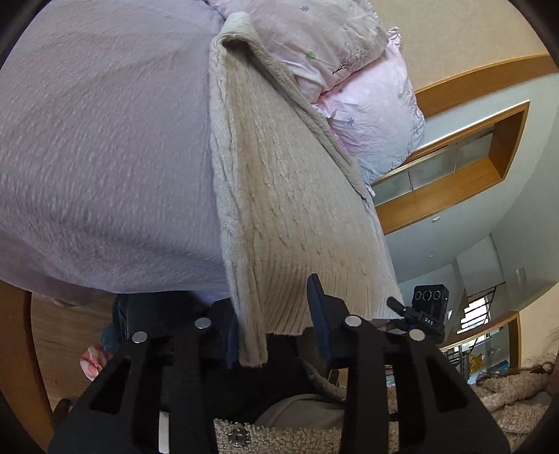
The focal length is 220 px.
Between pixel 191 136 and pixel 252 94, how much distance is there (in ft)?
0.36

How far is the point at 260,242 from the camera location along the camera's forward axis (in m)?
0.11

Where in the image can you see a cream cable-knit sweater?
(279, 195)

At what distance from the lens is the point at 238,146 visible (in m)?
0.11

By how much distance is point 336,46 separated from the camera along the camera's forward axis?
0.35 metres

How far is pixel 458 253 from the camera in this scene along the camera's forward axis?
2476 mm

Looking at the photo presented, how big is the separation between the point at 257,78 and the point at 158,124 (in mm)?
176

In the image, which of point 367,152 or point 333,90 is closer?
point 333,90

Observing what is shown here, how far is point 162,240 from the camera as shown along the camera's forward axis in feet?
0.23

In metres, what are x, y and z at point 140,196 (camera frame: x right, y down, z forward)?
(-0.051, -0.012, 0.067)

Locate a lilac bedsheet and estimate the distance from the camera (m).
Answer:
(104, 157), 0.057 m

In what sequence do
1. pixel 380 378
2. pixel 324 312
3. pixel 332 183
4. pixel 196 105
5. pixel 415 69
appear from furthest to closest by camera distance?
pixel 415 69
pixel 332 183
pixel 196 105
pixel 324 312
pixel 380 378

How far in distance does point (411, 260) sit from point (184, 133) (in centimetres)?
314.1

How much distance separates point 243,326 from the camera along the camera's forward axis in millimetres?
83

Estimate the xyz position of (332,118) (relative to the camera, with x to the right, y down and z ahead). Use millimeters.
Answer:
(153, -307, 536)

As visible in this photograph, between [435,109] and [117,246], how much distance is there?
42.29 inches

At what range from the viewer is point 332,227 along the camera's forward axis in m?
0.21

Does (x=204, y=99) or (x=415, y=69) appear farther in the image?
(x=415, y=69)

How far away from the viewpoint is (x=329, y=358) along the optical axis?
0.06m
